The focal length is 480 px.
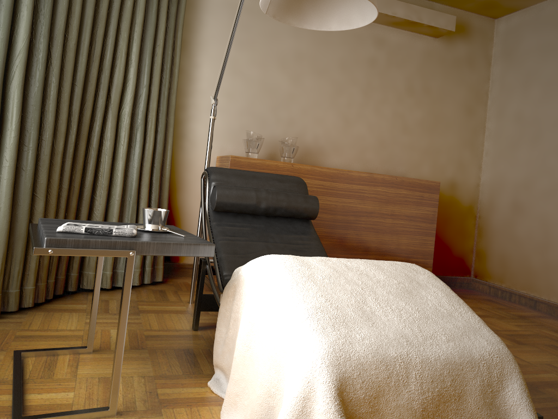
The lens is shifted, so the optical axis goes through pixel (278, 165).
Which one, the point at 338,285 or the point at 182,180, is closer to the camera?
the point at 338,285

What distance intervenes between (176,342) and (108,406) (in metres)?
0.68

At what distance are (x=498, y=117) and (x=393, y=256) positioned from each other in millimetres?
1716

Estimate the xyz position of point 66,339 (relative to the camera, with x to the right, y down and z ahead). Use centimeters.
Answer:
(-89, 72, 201)

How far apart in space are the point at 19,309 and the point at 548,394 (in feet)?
7.93

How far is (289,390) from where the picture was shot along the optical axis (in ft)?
3.70

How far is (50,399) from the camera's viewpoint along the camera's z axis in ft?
4.91

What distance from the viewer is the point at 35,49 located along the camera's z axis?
2.28 meters

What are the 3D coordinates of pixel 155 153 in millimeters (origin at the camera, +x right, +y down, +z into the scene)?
(-803, -81, 3118)

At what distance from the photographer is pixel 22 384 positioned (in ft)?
5.16

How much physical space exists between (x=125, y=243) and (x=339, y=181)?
2.15 m

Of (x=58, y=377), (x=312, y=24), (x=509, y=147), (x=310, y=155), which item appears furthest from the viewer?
(x=509, y=147)

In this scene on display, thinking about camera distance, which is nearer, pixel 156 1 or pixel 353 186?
pixel 156 1

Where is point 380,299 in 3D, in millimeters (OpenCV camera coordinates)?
(288, 380, 1370)

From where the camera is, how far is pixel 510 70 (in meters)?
4.22

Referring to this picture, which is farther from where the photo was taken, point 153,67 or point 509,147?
point 509,147

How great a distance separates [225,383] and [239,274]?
15.1 inches

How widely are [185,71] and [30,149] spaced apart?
145cm

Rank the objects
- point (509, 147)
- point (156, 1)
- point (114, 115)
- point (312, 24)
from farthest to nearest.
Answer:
point (509, 147), point (156, 1), point (114, 115), point (312, 24)

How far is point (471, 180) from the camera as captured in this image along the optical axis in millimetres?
4359

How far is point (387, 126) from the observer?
406 cm

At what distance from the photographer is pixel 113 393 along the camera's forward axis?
143 centimetres

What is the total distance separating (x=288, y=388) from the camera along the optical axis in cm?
115
